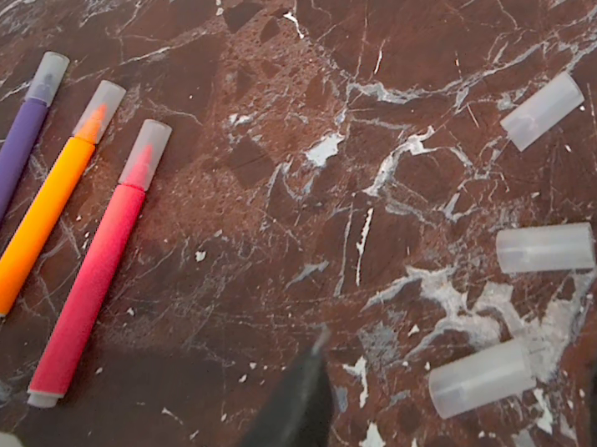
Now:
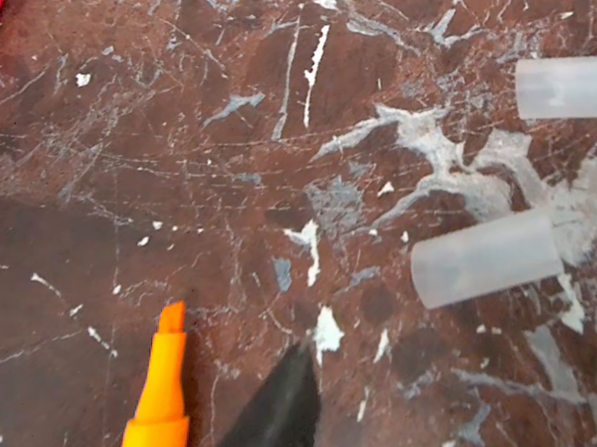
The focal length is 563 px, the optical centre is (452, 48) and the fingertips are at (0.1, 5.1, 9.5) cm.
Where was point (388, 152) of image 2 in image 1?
[415, 302]
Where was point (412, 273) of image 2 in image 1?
[430, 392]
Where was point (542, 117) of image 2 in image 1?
[519, 271]
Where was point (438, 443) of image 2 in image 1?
out of view
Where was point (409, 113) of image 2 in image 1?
[429, 272]
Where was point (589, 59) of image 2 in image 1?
[548, 228]
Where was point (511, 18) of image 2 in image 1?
[497, 198]
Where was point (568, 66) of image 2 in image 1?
[533, 233]
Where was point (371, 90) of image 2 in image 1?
[402, 256]
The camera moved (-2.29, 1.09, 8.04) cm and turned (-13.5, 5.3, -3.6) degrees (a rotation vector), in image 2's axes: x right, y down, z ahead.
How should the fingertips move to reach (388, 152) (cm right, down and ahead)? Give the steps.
In image 1: (415, 302)
Lens distortion: small
Without the rotation = (415, 302) rotated by (13.5, -5.3, 3.6) degrees = (356, 153)
Shift in x = 356 - 388 = -32 px
Pixels from centre = 356 - 452 = -96 px
Depth = (focal length * move right - pixels from centre * move ahead) / shift = (563 * (-2.29) - (-96) * 8.04) / (-32) = (-1289.27 - (-771.84)) / (-32) = -517.43 / (-32) = 16.2 cm
Right of the camera: about -1.8 cm
Down from the camera: about 2.8 cm
From the fingertips = (right, down, depth) - fingertips = (-1.8, 2.8, 16.2) - (0.1, 5.1, 9.5) = (-1.9, -2.3, 6.7) cm
Between the fingers? no
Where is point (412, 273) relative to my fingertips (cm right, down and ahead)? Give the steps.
In image 1: (430, 392)
Lens distortion: small
Without the rotation = (430, 392) rotated by (13.5, -5.3, 3.6) degrees = (367, 229)
Shift in x = 367 - 412 = -45 px
Pixels from centre = 367 - 452 = -85 px
Depth = (focal length * move right - pixels from centre * move ahead) / shift = (563 * (-2.29) - (-85) * 8.04) / (-45) = (-1289.27 - (-683.4)) / (-45) = -605.87 / (-45) = 13.5 cm
Right of the camera: about -1.0 cm
Down from the camera: about 5.0 cm
From the fingertips = (right, down, depth) - fingertips = (-1.0, 5.0, 13.5) - (0.1, 5.1, 9.5) = (-1.1, -0.1, 4.0) cm
Between the fingers? no
